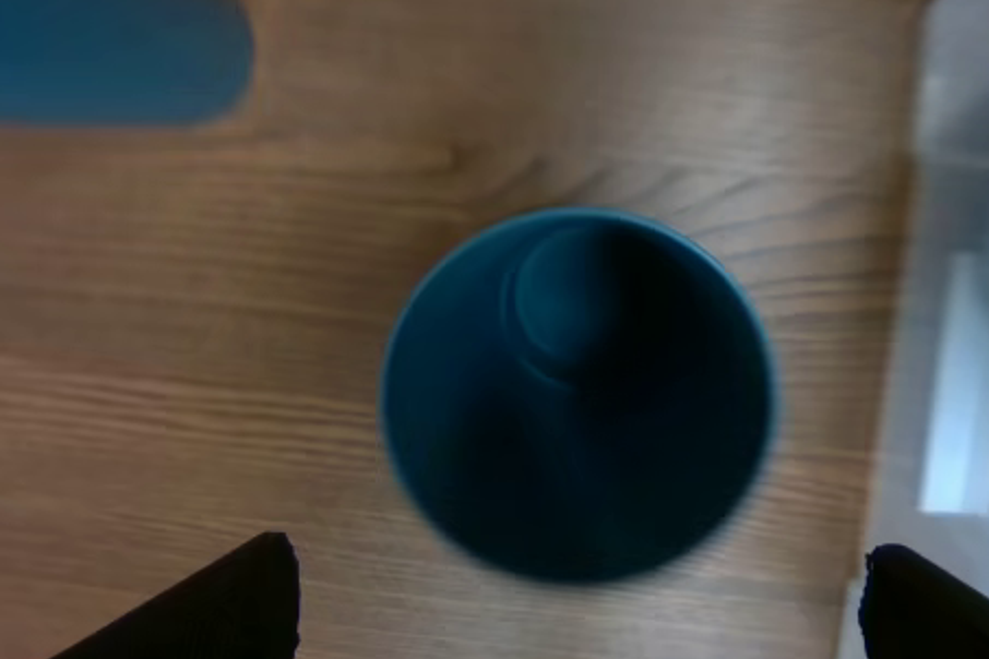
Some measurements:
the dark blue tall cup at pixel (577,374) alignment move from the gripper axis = 4mm to the left and 83mm down
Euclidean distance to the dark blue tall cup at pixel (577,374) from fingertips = 210mm
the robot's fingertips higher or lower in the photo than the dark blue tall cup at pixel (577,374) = lower
